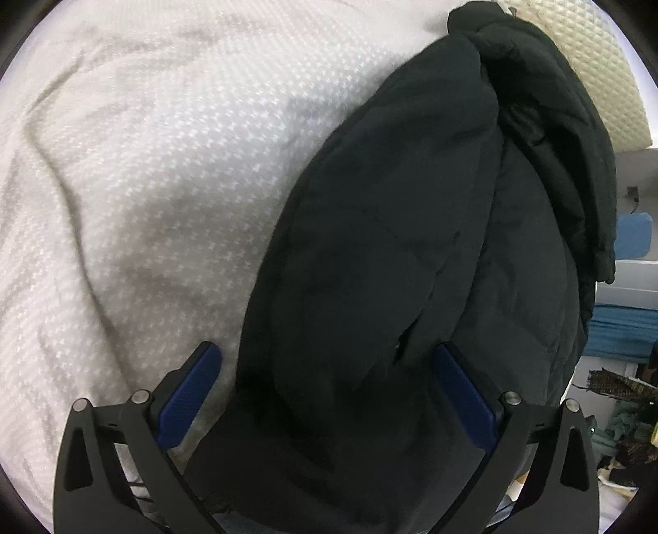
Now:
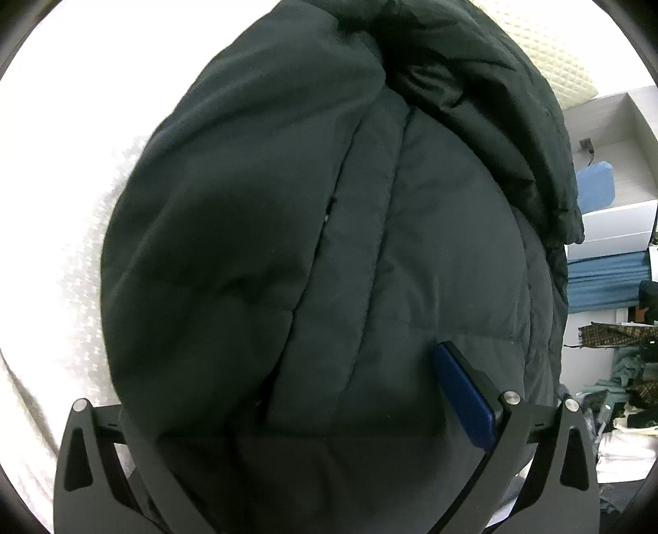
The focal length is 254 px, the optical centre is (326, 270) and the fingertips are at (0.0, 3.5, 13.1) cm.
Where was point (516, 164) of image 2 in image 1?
[573, 202]
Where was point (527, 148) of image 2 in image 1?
[584, 190]
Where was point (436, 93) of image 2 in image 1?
[527, 131]
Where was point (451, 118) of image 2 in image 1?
[533, 154]
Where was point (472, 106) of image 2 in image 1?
[550, 148]
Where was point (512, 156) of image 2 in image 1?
[571, 194]
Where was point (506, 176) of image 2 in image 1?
[562, 211]
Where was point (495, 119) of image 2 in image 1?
[564, 162]
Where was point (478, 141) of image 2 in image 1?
[549, 177]
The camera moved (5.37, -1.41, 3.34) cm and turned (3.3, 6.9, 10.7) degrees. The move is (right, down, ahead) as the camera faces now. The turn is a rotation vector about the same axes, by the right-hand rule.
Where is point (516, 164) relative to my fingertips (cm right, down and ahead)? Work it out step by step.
Same point in image 1: (573, 202)
Lens distortion: too large to triangulate
Depth by eye: about 16.4 cm
Right of the camera: about 17.1 cm
Down from the camera: about -9.6 cm
Offset = (right, down, depth) - fingertips = (17.1, -9.6, 16.4) - (0.0, 3.5, 13.1) = (17.1, -13.1, 3.3) cm
Is that point where the fingertips would close? no
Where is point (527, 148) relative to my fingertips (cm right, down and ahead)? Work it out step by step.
Same point in image 1: (584, 190)
Lens distortion: too large to triangulate
Depth by eye: about 14.8 cm
Right of the camera: about 17.5 cm
Down from the camera: about -10.6 cm
Offset = (right, down, depth) - fingertips = (17.5, -10.6, 14.8) - (0.0, 3.5, 13.1) = (17.5, -14.1, 1.7) cm
Is that point where the fingertips would close? no
